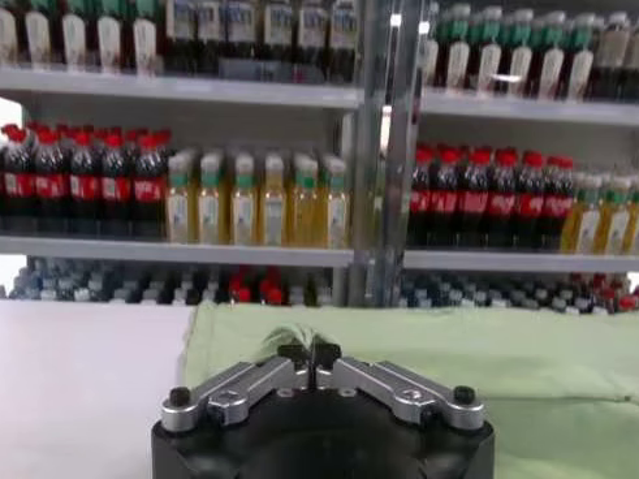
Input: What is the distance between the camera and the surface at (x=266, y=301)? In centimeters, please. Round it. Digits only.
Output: 103
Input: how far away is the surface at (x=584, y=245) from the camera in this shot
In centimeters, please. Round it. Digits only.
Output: 111
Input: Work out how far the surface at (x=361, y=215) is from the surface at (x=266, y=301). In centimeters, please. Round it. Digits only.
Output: 31
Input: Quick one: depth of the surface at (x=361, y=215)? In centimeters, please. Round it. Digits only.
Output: 97
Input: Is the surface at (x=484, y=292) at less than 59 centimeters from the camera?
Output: no
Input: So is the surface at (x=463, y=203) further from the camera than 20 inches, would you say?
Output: yes
